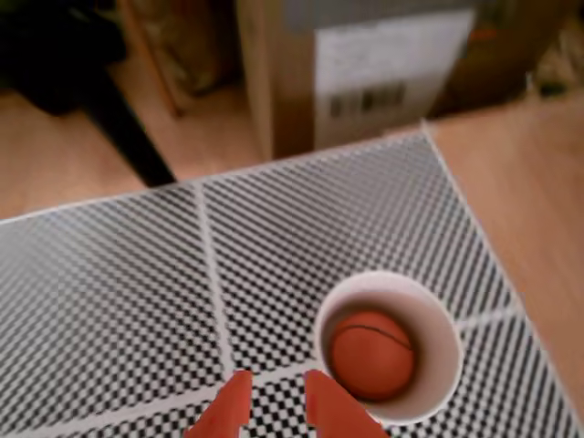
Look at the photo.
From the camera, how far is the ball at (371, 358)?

The camera is 22.0 cm from the ball at (371, 358).

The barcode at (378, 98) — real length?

Probably 12.0 cm.

